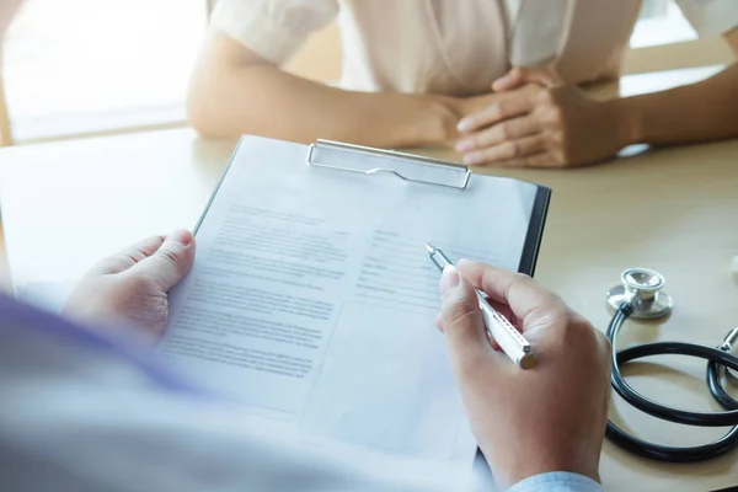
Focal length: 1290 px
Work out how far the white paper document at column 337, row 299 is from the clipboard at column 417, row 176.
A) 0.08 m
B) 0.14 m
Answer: B)
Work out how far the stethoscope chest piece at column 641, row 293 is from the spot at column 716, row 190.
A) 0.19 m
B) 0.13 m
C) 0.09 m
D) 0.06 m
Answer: A)
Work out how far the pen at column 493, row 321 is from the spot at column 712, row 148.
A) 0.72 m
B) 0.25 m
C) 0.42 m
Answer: C)
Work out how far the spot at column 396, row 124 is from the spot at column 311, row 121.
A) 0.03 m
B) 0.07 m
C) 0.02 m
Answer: B)
